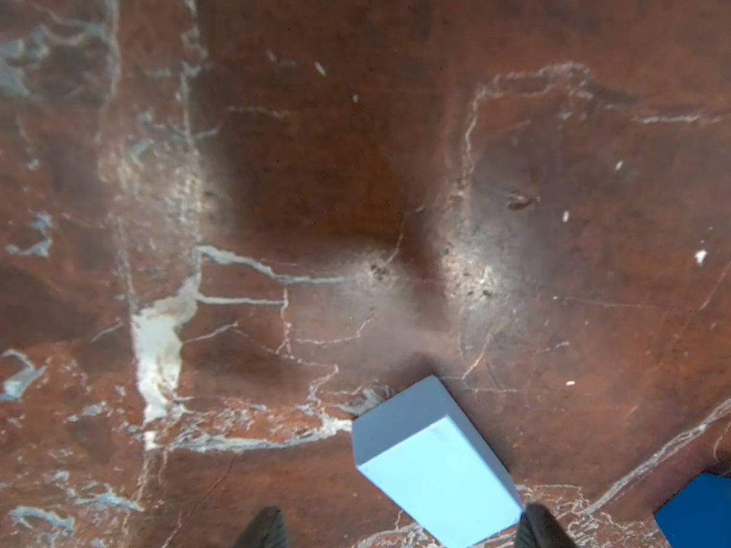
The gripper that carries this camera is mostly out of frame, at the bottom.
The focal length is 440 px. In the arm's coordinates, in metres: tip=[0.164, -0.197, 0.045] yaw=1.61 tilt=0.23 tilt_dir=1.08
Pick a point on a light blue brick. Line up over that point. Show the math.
Light blue brick: pixel (437, 467)
Where the gripper would land: (383, 426)
Error right in the image ≈ 0.014 m
Error up in the image ≈ -0.014 m
Image right, in the arm's axes = (cos(yaw), sin(yaw)) = (cos(1.61), sin(1.61)) = (-0.039, 0.999)
Image up, in the arm's axes = (-sin(yaw), cos(yaw)) = (-0.999, -0.039)
Move = error right * image right + error up * image up = 0.014 * (-0.039, 0.999) + (-0.014) * (-0.999, -0.039) = (0.013, 0.015) m
New position = tip + move = (0.164, -0.197) + (0.013, 0.015) = (0.177, -0.182) m
Distance to move = sqrt(0.013^2 + 0.015^2) = 0.01985 m
Already lined up (within 0.02 m)? 0.01985 < 0.02, so yes
